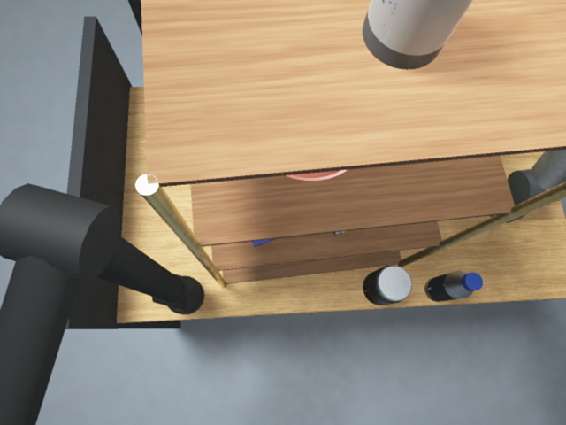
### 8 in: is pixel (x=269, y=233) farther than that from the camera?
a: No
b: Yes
b

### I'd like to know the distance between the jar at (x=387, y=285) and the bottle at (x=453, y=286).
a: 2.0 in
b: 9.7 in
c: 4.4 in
c

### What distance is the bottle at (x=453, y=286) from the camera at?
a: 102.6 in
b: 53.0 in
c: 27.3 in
c

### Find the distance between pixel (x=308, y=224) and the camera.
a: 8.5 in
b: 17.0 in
b

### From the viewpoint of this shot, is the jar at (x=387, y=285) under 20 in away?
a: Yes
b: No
b

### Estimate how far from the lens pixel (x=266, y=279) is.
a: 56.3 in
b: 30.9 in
b

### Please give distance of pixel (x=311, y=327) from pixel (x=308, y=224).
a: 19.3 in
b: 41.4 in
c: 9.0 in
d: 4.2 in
b

